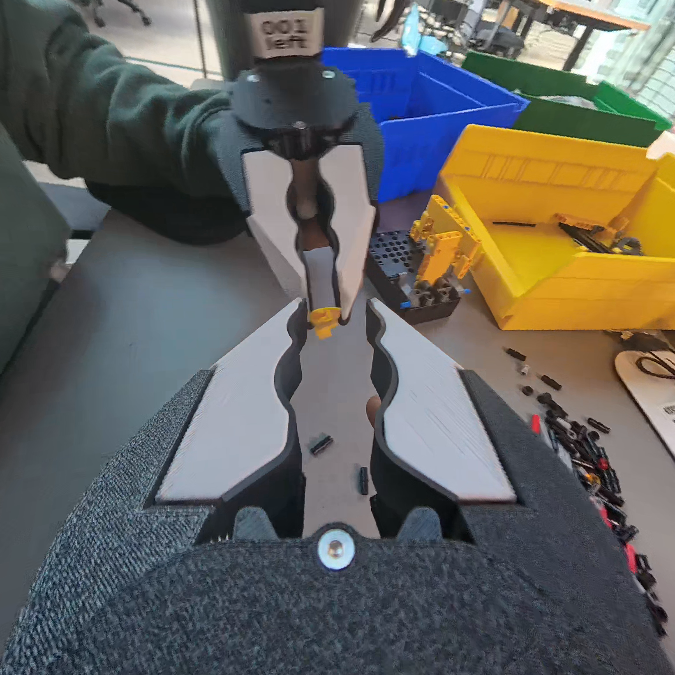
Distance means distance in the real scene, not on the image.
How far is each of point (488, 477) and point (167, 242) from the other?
0.34 metres

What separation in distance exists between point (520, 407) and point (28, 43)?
0.48 meters

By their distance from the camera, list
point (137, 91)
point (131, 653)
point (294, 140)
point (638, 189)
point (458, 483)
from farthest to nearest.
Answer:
point (638, 189), point (137, 91), point (294, 140), point (458, 483), point (131, 653)

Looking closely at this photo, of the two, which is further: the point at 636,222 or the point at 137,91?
the point at 636,222

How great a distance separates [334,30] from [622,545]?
2.431 feet

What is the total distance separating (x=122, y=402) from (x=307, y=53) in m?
0.24

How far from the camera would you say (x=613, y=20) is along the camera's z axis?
224.9cm

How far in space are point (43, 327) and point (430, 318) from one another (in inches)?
11.97

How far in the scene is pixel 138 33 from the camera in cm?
274.5

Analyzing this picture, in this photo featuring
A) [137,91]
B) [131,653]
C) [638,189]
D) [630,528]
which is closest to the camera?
[131,653]

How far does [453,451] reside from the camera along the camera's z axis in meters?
0.07

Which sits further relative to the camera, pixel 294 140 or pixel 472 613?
pixel 294 140

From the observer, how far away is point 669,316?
12.83 inches

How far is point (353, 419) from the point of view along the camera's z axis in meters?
0.24

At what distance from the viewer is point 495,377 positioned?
11.05 inches

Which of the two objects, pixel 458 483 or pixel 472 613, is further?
pixel 458 483

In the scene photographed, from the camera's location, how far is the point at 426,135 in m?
0.36

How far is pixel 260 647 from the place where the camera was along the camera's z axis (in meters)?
0.04

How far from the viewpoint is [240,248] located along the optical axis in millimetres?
328

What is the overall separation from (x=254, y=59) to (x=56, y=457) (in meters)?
0.26

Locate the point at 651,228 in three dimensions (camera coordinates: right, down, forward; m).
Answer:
(0.401, -0.140, 0.418)

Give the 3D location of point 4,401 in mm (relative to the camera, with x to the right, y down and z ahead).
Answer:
(-206, 39, 208)

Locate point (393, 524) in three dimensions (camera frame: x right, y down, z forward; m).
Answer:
(0.034, 0.112, 0.199)
